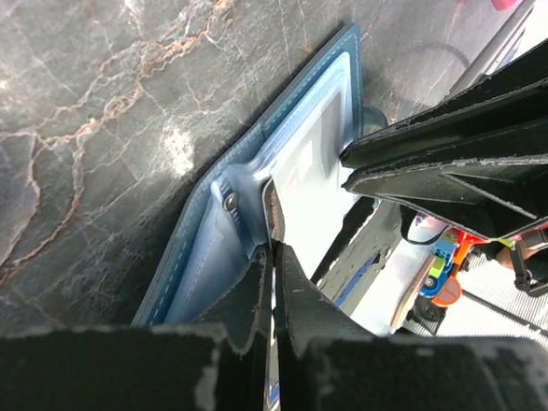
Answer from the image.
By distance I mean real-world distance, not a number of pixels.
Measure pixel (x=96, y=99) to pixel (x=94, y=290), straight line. 0.047 metres
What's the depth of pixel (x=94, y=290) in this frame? 0.098 metres
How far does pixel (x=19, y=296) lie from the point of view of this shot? 0.082 metres
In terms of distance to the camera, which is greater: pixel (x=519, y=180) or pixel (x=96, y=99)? Pixel (x=519, y=180)
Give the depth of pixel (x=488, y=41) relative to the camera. 0.381 metres
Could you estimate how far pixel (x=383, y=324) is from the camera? 0.590 metres
